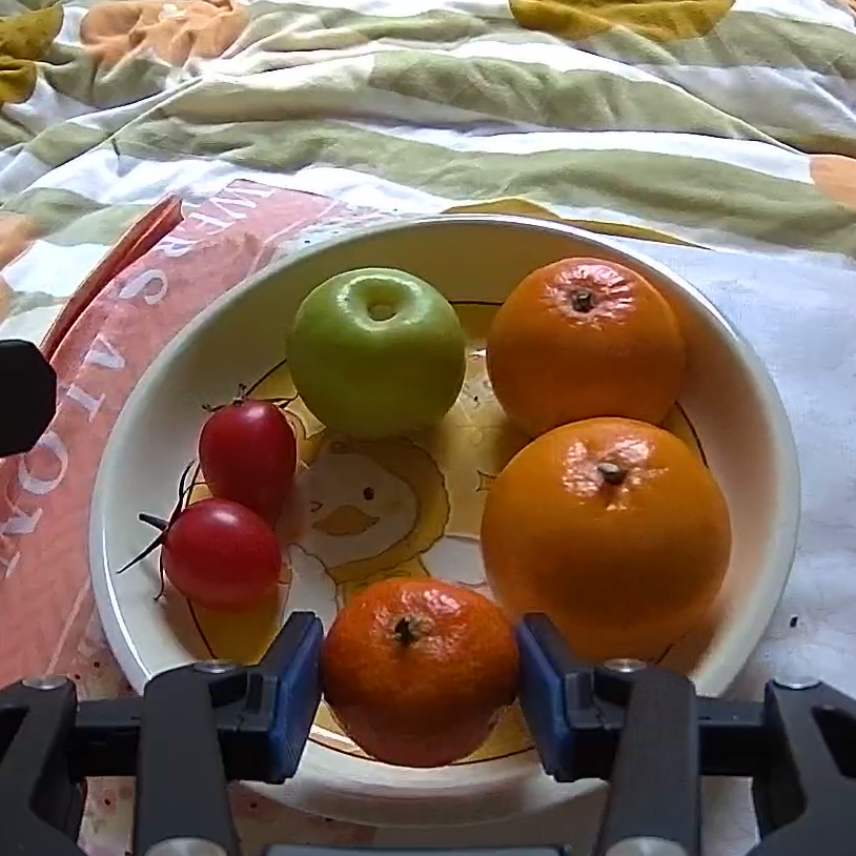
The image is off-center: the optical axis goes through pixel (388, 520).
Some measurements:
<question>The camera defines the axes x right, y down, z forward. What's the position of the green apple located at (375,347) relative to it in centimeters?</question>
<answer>(-1.0, -2.7, 21.7)</answer>
